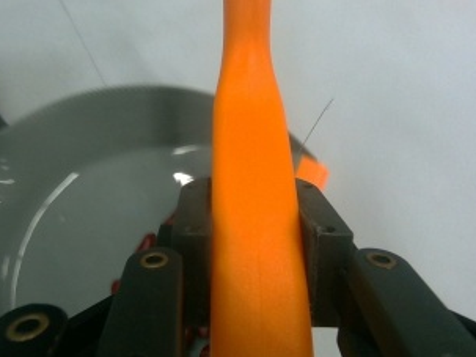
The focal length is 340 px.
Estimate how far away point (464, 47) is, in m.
0.236
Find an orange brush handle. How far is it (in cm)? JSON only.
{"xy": [259, 316], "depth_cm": 7.4}
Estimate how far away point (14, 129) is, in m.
0.171
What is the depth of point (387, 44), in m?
0.241
